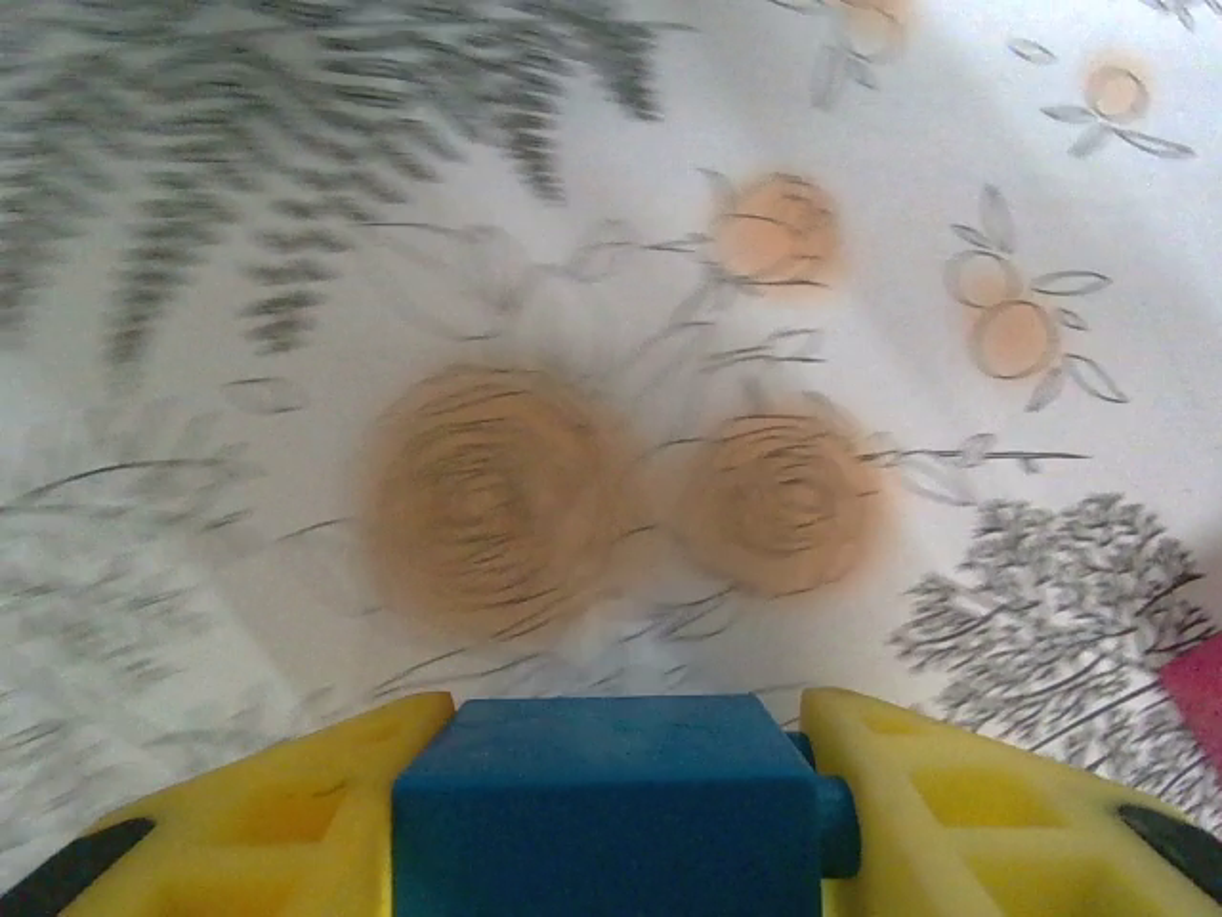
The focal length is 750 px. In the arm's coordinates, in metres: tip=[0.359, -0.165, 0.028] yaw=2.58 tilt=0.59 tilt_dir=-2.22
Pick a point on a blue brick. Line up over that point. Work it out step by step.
Blue brick: pixel (602, 812)
Where the gripper would land: (631, 732)
Offset right in the picture ~ -0.004 m
Offset up in the picture ~ -0.001 m
Picture right, in the arm's axes = (cos(yaw), sin(yaw)) = (cos(2.58), sin(2.58)) = (-0.846, 0.533)
Picture up, in the arm's axes = (-sin(yaw), cos(yaw)) = (-0.533, -0.846)
Move = offset right * picture right + offset up * picture up = -0.004 * (-0.846, 0.533) + (-0.001) * (-0.533, -0.846) = (0.004, -0.001) m
Goal = tip + move = (0.359, -0.165) + (0.004, -0.001) = (0.363, -0.166) m
Length of the move = sqrt(0.004**2 + (-0.001)**2) = 0.004 m
Lined up before moving (within 0.02 m)? 0.004 < 0.02, so yes
